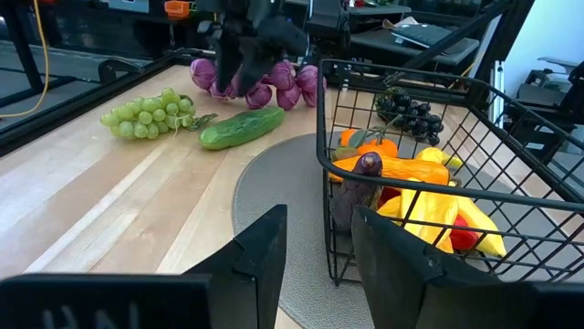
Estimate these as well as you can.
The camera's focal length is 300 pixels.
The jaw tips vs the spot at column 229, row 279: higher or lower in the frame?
higher
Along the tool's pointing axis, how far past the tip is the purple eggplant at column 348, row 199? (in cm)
approximately 14.2 centimeters
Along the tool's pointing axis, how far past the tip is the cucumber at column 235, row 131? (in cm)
approximately 32.0 centimeters
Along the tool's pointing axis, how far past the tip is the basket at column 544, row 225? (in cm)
approximately 20.4 centimeters
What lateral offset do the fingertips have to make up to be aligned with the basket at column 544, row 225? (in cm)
28.3 centimeters to the right
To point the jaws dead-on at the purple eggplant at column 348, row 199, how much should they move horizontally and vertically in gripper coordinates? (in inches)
1.5 inches to the right, then 2.4 inches down
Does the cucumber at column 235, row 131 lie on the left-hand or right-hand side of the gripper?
left
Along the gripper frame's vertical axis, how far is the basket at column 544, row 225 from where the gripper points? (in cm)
12.6 centimeters down
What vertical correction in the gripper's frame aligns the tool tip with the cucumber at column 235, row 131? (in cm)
4.1 centimeters down
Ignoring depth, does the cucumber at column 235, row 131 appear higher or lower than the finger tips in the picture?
higher
